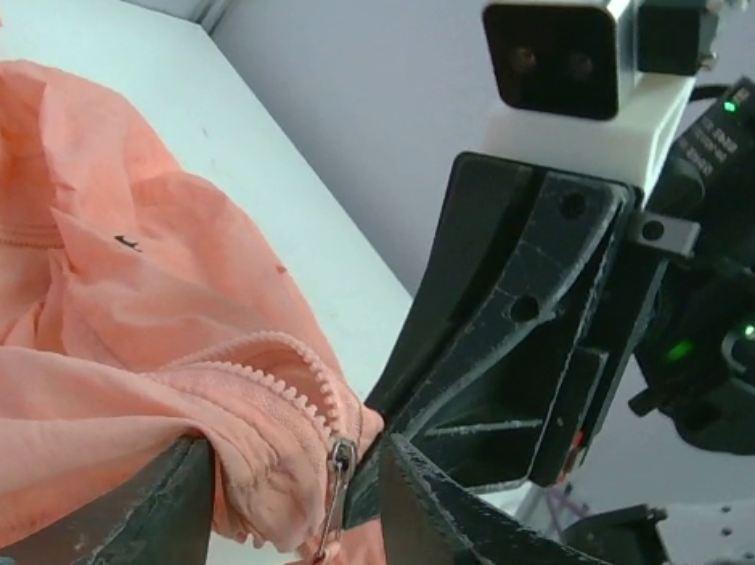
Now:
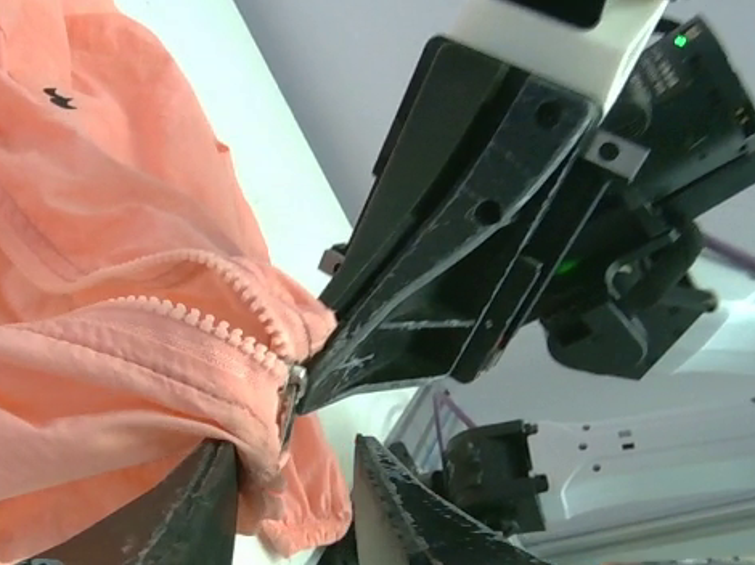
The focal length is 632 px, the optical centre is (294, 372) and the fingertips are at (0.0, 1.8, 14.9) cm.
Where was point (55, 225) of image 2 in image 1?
[120, 338]
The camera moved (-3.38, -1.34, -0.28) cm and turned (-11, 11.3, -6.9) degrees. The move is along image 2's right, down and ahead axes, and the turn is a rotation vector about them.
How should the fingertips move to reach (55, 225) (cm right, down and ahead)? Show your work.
In image 1: (120, 338)
Lens distortion: small
Corrected for the turn = (120, 338) rotated by (11, -11.3, 6.9) degrees = (-19, 174)
Disparity in x = -19 − 55 = -74 px
Pixels from centre = -19 − 294 = -313 px
Depth = (focal length × move right − pixels from centre × move ahead) ÷ disparity = (632 × (-3.38) − (-313) × (-0.28)) ÷ (-74) = (-2136.16 − 87.64) ÷ (-74) = -2223.8 ÷ (-74) = 30.1 cm
Right of the camera ≈ -11.5 cm
Down from the camera ≈ -7.1 cm
From the fingertips = (right, down, depth) − fingertips = (-11.5, -7.1, 30.1) − (0.0, 1.8, 14.9) = (-11.5, -8.9, 15.2) cm
If I closed now, would that point be between the fingertips? no
